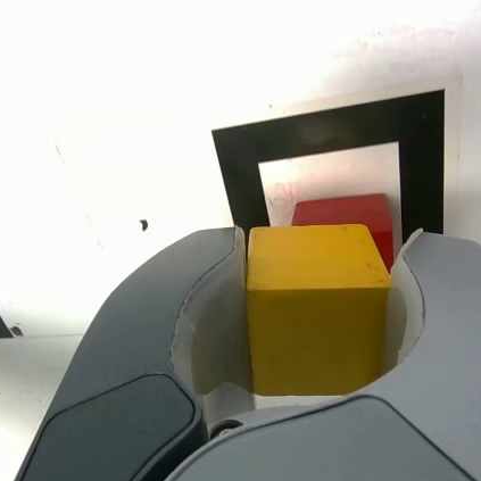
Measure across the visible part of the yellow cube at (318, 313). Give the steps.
Real size ≈ 5.2 cm
Endpoints: (317, 227), (320, 394)
Apparent size = sqrt((320 - 317)^2 + (394 - 227)^2) = 167 px
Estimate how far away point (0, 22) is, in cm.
19.1
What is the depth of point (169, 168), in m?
0.213
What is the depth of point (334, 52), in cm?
17.5
